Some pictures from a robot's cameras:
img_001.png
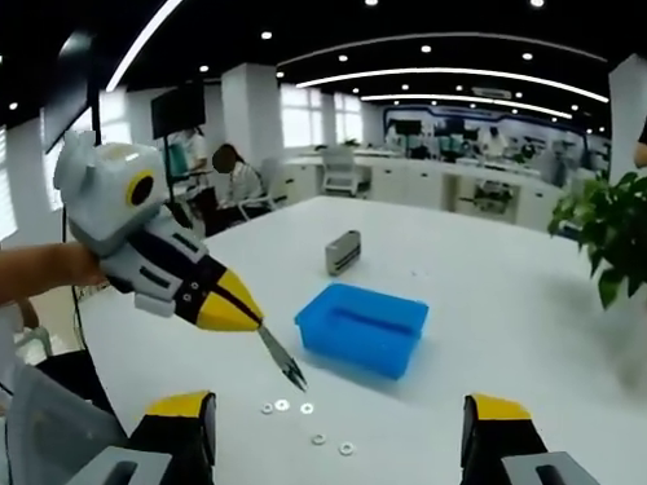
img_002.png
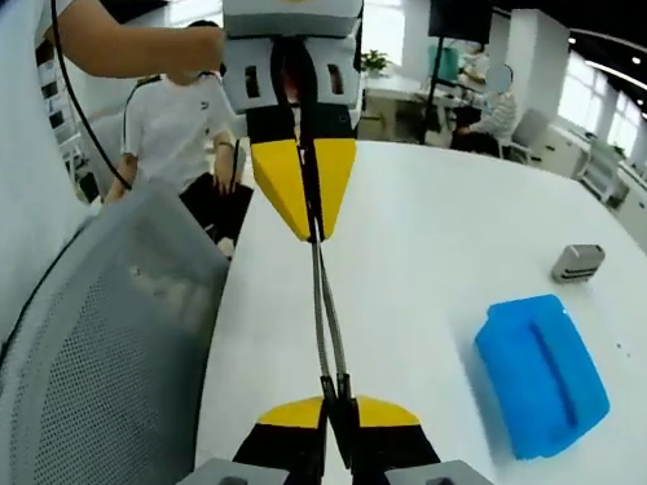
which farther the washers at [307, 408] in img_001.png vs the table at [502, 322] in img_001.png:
The table.
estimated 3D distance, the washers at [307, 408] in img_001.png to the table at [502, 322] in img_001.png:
36.0 centimetres.
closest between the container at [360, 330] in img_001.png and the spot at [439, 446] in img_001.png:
The spot at [439, 446] in img_001.png.
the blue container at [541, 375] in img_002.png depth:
21.2 centimetres.
